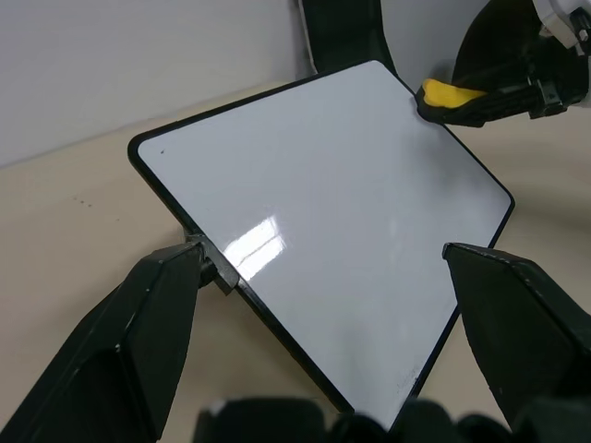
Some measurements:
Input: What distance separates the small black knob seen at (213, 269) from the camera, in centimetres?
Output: 16.5 cm
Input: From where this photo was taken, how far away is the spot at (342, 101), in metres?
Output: 0.282 m
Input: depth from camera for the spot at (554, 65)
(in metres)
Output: 0.275 m
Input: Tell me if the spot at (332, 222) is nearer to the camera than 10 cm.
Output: no
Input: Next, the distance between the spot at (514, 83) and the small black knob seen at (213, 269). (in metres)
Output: 0.295 m
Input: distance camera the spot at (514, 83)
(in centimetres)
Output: 30.1 cm
